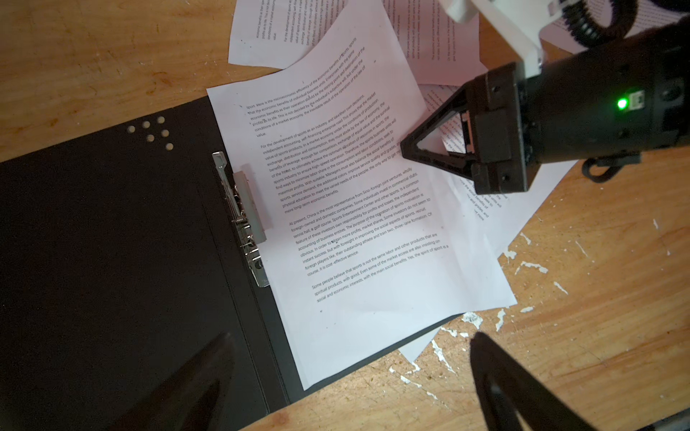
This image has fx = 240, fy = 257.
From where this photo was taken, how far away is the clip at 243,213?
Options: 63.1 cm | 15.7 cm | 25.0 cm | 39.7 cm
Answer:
25.0 cm
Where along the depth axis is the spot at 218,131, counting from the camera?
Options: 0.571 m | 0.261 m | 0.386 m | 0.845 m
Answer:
0.261 m
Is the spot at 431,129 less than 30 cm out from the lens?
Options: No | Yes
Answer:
Yes
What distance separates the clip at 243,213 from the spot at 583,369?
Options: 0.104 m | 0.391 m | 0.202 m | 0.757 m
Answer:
0.391 m
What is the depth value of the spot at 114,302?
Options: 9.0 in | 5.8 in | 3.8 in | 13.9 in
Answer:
9.0 in
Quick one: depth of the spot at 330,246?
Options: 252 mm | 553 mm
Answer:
252 mm
